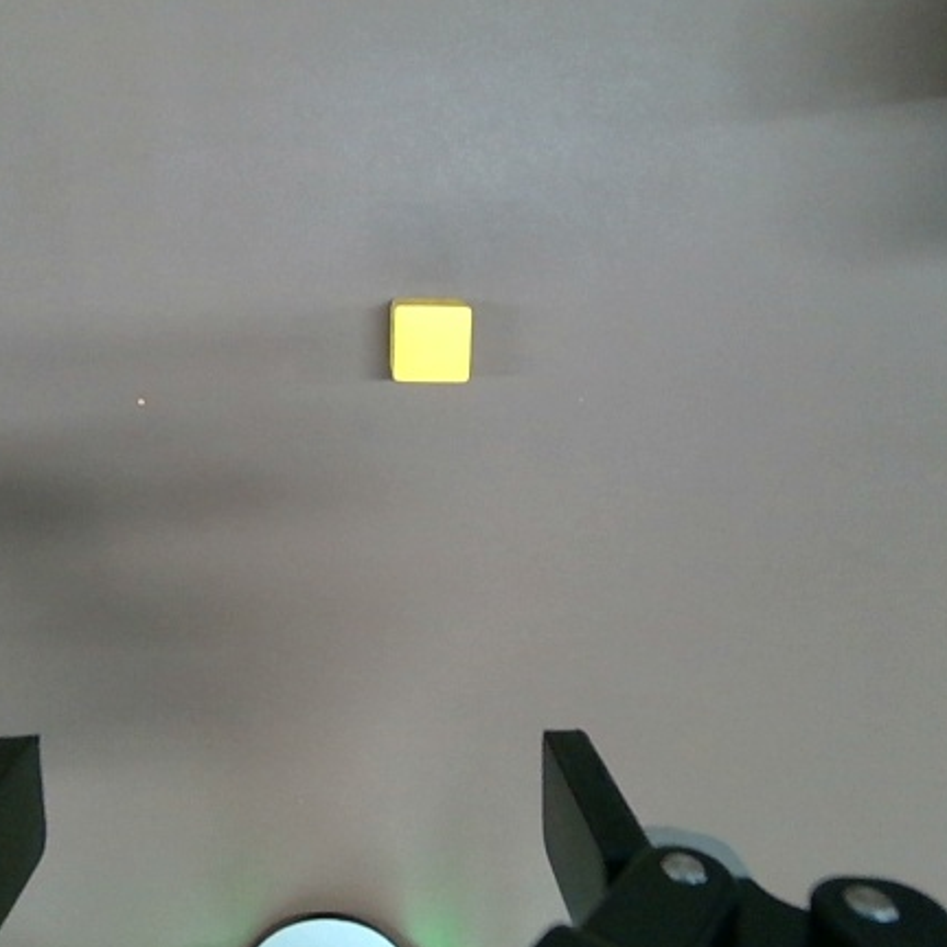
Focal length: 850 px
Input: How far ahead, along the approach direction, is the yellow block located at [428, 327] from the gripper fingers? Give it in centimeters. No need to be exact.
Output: Close to 40cm.
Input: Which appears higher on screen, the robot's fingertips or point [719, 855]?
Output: The robot's fingertips are higher in the camera image.
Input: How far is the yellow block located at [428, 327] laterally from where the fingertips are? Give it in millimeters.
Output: Maybe 66mm right.
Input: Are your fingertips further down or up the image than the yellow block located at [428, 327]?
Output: In the image, the fingertips appear further down.
